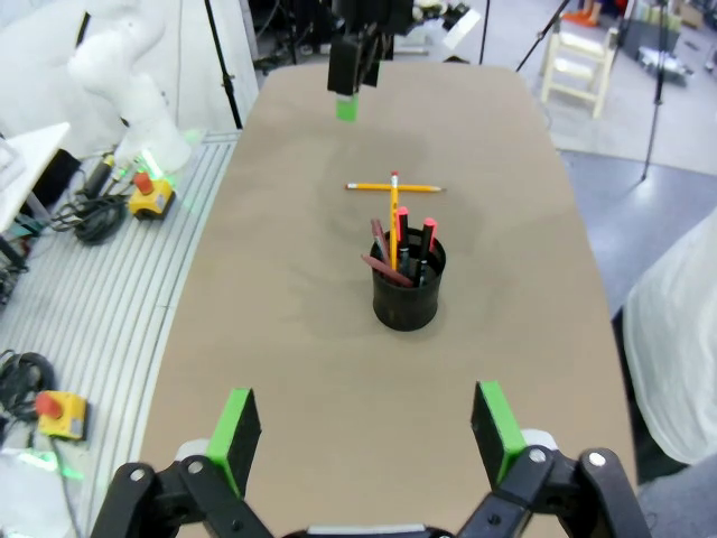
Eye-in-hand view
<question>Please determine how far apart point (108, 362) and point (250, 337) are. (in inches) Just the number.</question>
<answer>14.1</answer>
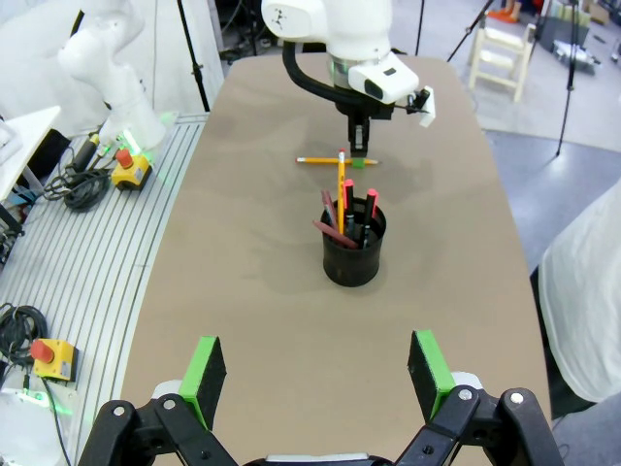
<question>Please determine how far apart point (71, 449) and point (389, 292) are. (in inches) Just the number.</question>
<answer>25.8</answer>
